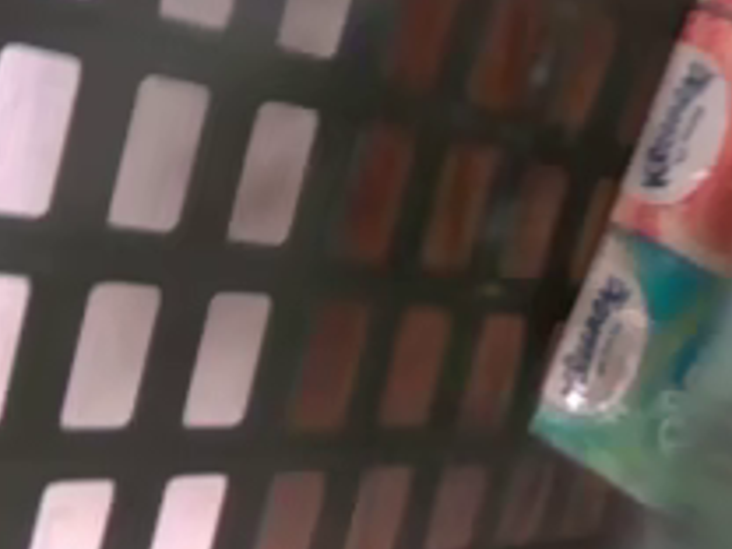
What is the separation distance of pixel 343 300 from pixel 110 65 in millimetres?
66

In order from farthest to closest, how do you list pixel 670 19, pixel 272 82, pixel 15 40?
pixel 670 19 → pixel 272 82 → pixel 15 40

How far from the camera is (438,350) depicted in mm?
247

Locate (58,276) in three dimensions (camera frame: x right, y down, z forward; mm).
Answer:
(-48, 0, 196)

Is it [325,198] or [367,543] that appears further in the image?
[367,543]

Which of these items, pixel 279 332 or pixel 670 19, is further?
pixel 670 19

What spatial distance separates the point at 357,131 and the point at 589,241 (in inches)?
2.72

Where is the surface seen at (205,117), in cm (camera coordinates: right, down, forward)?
(-2.6, -2.7, 20.2)

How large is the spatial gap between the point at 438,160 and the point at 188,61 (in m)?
0.057

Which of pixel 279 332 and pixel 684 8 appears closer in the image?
pixel 279 332

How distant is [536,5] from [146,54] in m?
0.082

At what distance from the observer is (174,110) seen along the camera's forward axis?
19.8 cm

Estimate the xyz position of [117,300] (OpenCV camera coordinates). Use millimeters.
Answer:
(-41, 4, 205)

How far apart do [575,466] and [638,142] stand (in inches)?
3.20

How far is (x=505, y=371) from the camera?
259 mm

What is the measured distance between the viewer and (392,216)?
0.230 m

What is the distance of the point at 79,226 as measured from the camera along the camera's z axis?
0.195m

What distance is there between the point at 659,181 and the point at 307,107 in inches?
3.08

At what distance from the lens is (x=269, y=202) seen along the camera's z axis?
21.4 cm

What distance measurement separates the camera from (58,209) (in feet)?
0.631

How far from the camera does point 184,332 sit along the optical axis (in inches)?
8.40

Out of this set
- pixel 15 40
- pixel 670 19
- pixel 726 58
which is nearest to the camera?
pixel 15 40

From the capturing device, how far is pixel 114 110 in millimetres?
192
